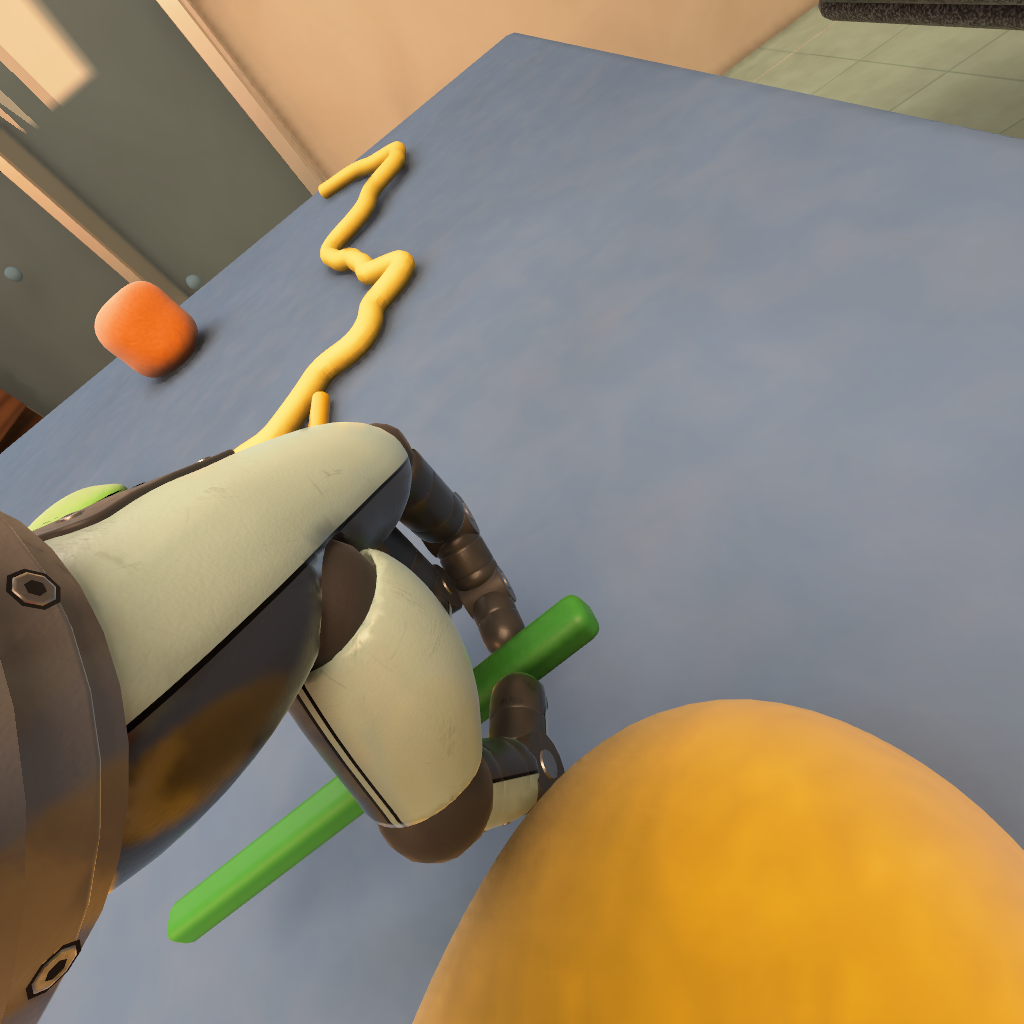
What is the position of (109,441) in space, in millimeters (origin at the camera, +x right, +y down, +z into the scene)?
(-603, -106, 855)

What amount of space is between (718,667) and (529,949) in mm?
138

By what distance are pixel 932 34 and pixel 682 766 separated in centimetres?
232.1

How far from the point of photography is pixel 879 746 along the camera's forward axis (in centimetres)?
9.8

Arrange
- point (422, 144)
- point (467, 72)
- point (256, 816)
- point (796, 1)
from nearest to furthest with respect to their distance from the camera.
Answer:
point (256, 816) → point (422, 144) → point (467, 72) → point (796, 1)

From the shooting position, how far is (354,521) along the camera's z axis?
98 mm

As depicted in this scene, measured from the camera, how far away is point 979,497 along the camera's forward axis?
0.189m

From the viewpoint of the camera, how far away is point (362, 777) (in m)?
0.092

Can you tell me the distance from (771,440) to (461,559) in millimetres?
151

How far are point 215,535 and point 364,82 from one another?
2386 millimetres

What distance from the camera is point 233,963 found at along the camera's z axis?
236 millimetres

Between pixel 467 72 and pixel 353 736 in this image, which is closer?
pixel 353 736

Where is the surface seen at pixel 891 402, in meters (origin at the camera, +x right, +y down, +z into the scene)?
(0.150, -0.043, 0.226)

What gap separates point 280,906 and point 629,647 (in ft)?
0.600

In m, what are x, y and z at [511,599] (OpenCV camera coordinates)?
(0.000, 0.027, 0.178)

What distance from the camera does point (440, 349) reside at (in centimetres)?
45.8

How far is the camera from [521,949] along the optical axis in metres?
0.085

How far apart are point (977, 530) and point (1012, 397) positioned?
0.057 meters

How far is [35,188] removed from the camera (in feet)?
5.805

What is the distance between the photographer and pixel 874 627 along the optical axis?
0.184 meters

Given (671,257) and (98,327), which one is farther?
(98,327)

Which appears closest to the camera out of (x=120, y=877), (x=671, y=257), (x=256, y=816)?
(x=120, y=877)

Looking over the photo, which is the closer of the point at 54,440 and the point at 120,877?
the point at 120,877
